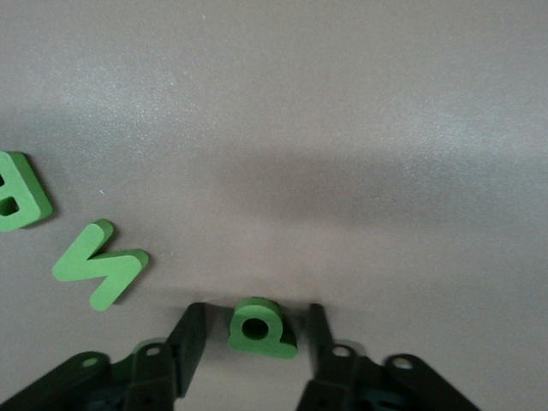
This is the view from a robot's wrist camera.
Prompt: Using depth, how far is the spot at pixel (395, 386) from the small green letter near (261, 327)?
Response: The distance is about 2.7in.

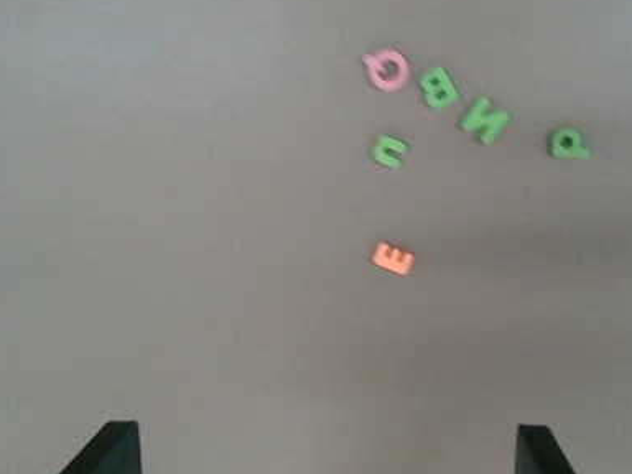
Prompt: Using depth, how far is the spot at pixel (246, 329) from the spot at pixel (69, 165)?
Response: The distance is about 8.6in.

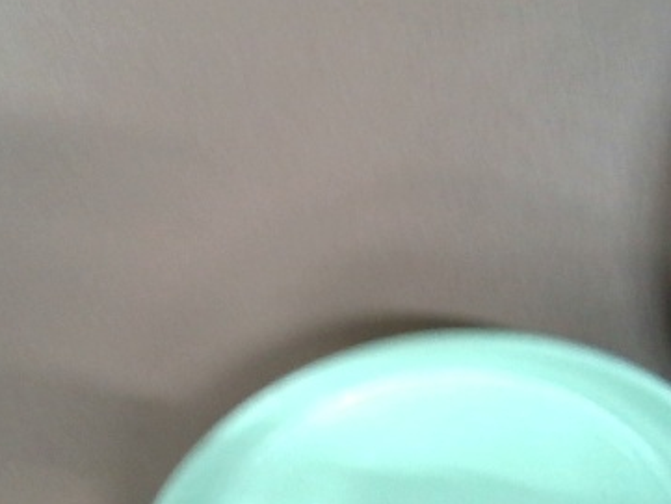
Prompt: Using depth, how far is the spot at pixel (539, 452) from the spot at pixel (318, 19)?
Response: The distance is about 5.6in.

